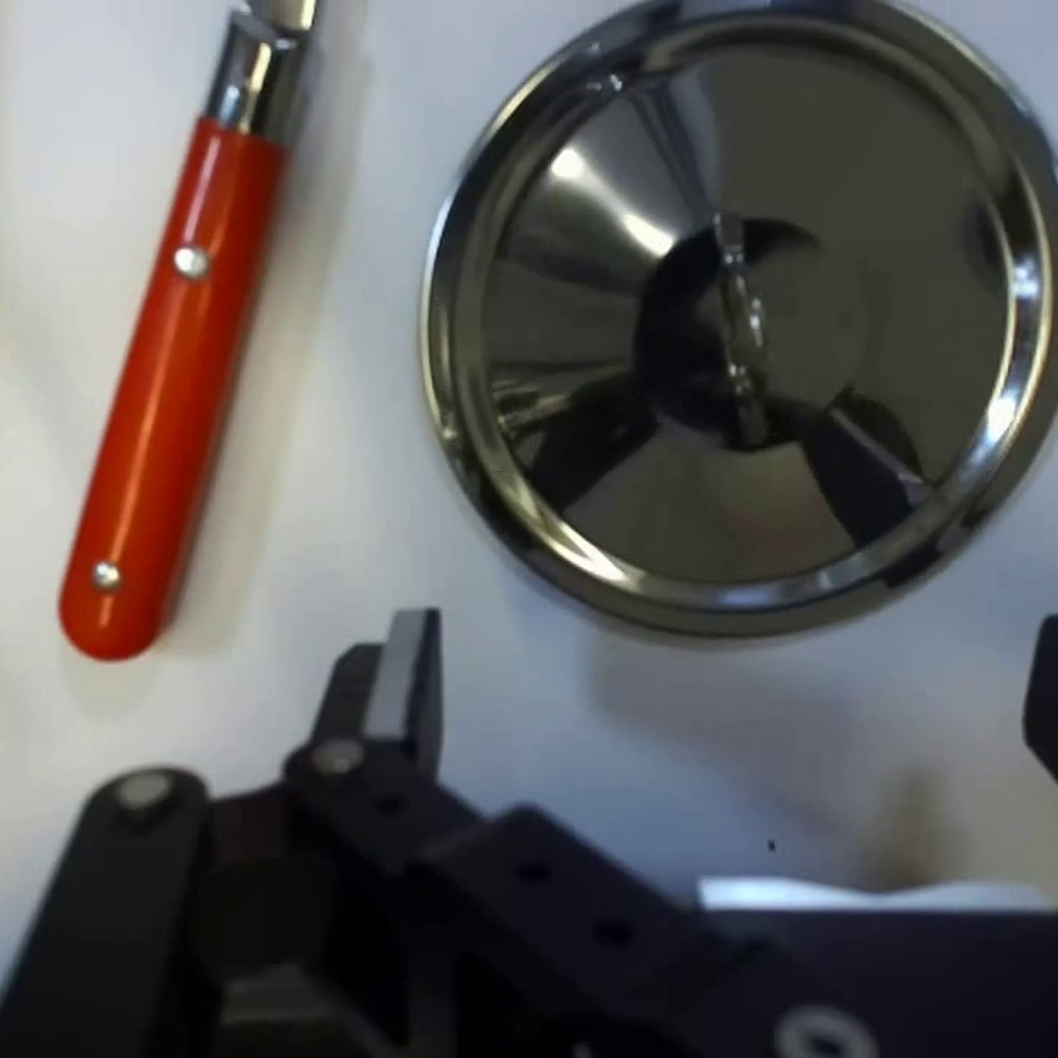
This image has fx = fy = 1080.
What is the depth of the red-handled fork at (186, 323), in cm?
15.7
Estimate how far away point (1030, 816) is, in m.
0.20
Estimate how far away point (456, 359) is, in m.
0.17
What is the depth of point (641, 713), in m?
0.19
